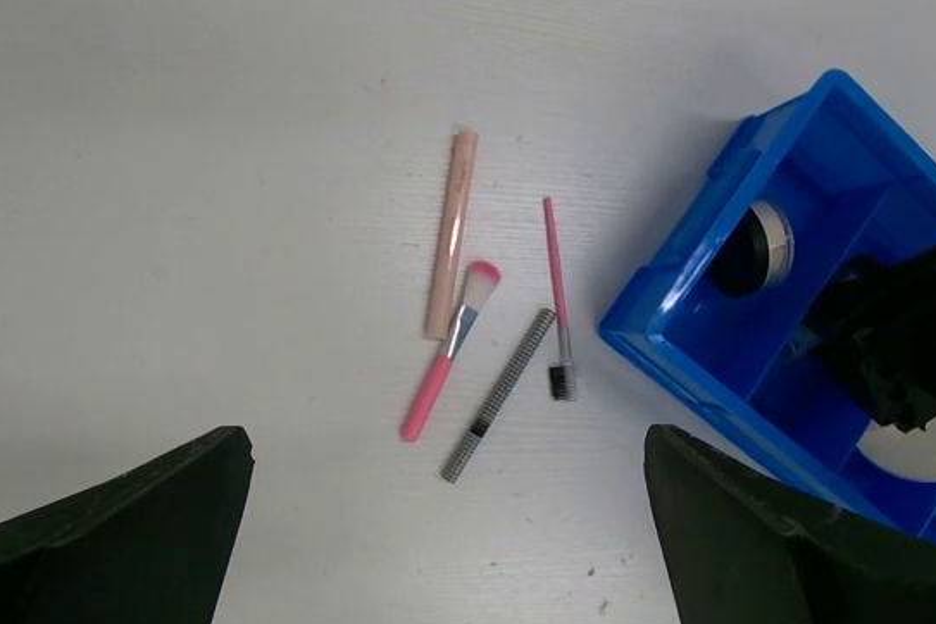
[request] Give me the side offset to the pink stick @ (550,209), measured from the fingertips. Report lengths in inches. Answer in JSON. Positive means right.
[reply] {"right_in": 2.4}
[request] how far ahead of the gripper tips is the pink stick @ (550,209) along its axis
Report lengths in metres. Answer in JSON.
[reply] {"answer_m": 0.273}
